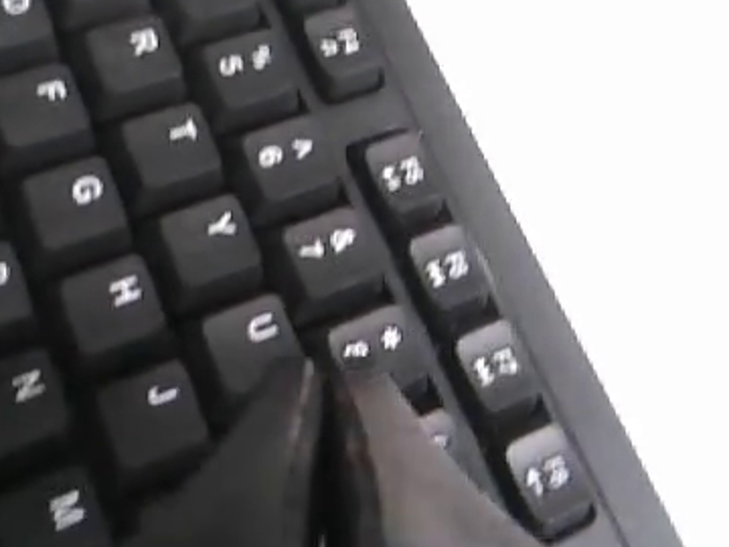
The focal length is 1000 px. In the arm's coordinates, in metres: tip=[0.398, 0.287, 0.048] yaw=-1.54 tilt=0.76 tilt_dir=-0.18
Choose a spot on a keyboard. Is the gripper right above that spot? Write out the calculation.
Keyboard: pixel (63, 120)
Going straight down, the gripper lands at: (262, 510)
Gap right in the picture ~ -0.038 m
Gap up in the picture ~ 0.064 m
Picture right, in the arm's axes = (cos(yaw), sin(yaw)) = (cos(-1.54), sin(-1.54)) = (0.031, -1.000)
Picture up, in the arm's axes = (-sin(yaw), cos(yaw)) = (1.000, 0.031)
Move = gap right * picture right + gap up * picture up = -0.038 * (0.031, -1.000) + 0.064 * (1.000, 0.031) = (0.063, 0.040) m
Target = tip + move = (0.398, 0.287) + (0.063, 0.040) = (0.461, 0.327) m
Length of the move = sqrt(0.063**2 + 0.040**2) = 0.075 m
Lined up (within 0.02 m)? 0.075 >= 0.02, so no
